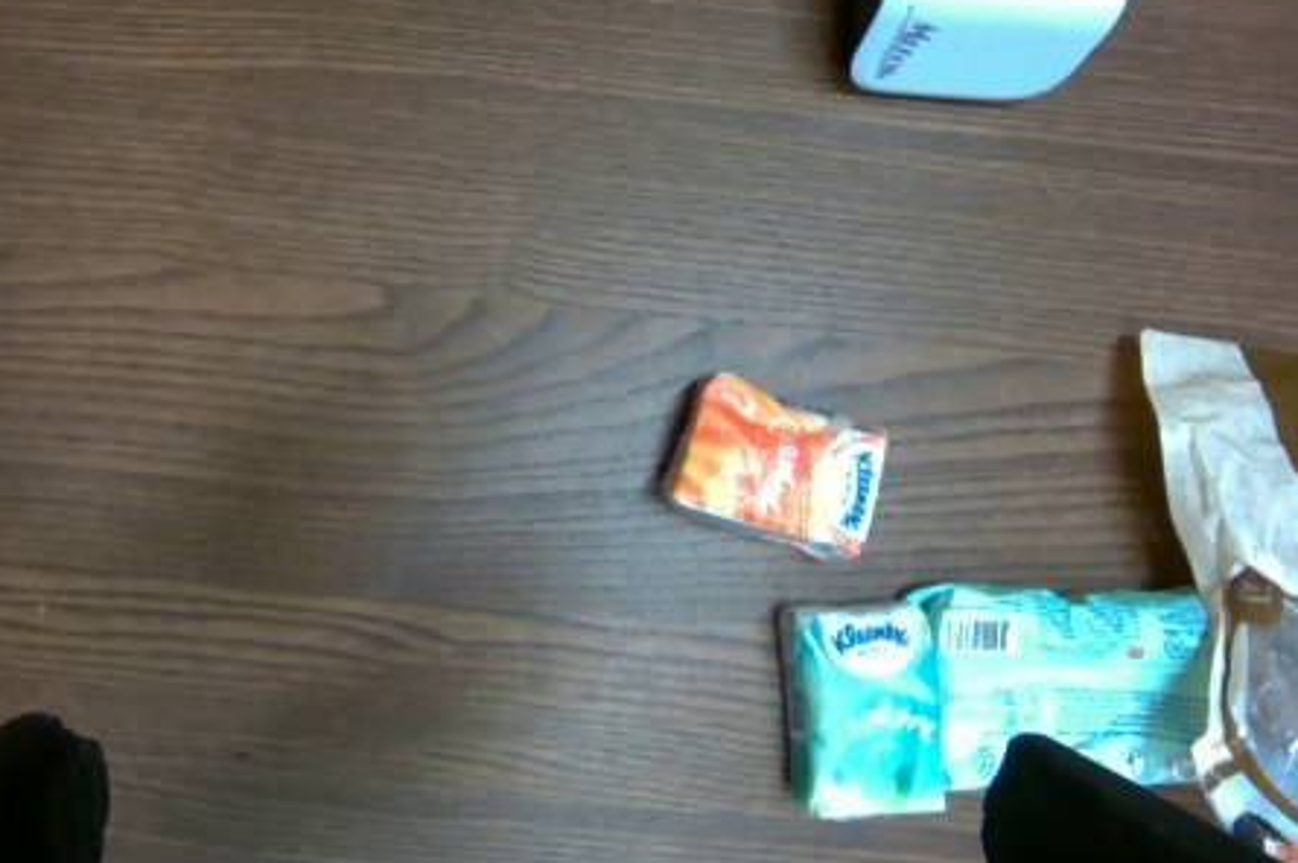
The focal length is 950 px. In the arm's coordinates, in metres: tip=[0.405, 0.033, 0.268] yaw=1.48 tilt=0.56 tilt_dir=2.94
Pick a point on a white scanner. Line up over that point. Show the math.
White scanner: at (990, 13)
Where the gripper would land: (486, 598)
Offset right in the picture ≈ 0.178 m
Offset up in the picture ≈ 0.216 m
Picture right, in the arm's axes = (cos(yaw), sin(yaw)) = (cos(1.48), sin(1.48)) = (0.091, 0.996)
Picture up, in the arm's axes = (-sin(yaw), cos(yaw)) = (-0.996, 0.091)
Move = offset right · picture right + offset up · picture up = 0.178 · (0.091, 0.996) + 0.216 · (-0.996, 0.091) = (-0.199, 0.197) m
Target = tip + move = (0.405, 0.033) + (-0.199, 0.197) = (0.206, 0.230) m
Length of the move = √((-0.199)² + 0.197²) = 0.280 m
Lined up already (within 0.02 m)? 0.280 ≥ 0.02, so no
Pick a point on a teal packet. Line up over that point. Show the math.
Teal packet: at (856, 651)
Where the gripper would land: (486, 598)
Offset right in the picture ≈ 0.135 m
Offset up in the picture ≈ -0.016 m
Picture right, in the arm's axes = (cos(yaw), sin(yaw)) = (cos(1.48), sin(1.48)) = (0.091, 0.996)
Picture up, in the arm's axes = (-sin(yaw), cos(yaw)) = (-0.996, 0.091)
Move = offset right · picture right + offset up · picture up = 0.135 · (0.091, 0.996) + (-0.016) · (-0.996, 0.091) = (0.028, 0.133) m
Target = tip + move = (0.405, 0.033) + (0.028, 0.133) = (0.433, 0.166) m
Length of the move = √(0.028² + 0.133²) = 0.136 m
Lined up already (within 0.02 m)? 0.136 ≥ 0.02, so no
